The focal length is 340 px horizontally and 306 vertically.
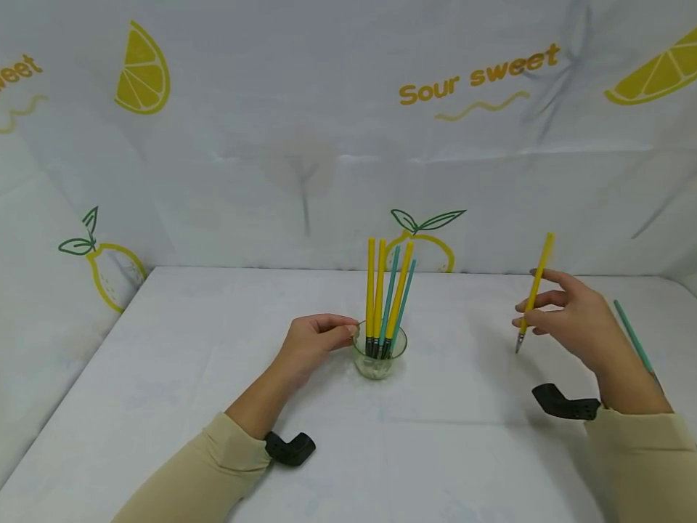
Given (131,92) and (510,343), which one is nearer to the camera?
(131,92)

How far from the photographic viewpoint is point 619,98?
0.43 meters

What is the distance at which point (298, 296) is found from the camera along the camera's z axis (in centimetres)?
59.6

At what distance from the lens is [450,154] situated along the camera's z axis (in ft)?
1.53

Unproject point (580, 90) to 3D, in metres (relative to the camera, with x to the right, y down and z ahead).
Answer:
(0.269, -0.221, 0.422)

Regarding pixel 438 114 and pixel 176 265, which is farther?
pixel 176 265

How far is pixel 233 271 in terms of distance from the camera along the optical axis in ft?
2.16

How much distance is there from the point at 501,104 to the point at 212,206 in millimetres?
443

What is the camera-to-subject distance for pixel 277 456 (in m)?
0.38

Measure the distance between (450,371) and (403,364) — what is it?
2.63 inches

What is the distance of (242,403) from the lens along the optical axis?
0.38 meters

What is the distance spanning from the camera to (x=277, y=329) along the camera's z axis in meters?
0.53

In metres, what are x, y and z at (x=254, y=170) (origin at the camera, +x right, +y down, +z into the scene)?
(-0.142, -0.151, 0.498)

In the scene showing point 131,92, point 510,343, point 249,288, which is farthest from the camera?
point 249,288

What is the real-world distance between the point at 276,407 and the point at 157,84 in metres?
0.47

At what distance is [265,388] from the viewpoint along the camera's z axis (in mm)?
391

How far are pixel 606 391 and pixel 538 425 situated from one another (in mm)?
101

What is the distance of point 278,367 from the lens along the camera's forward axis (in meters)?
0.41

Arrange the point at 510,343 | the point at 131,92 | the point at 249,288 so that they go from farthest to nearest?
the point at 249,288 → the point at 510,343 → the point at 131,92

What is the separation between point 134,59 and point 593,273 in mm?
776

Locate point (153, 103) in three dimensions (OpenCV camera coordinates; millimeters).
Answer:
(-254, -228, 421)

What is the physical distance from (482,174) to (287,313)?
0.37 meters

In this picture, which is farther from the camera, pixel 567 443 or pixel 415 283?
pixel 415 283
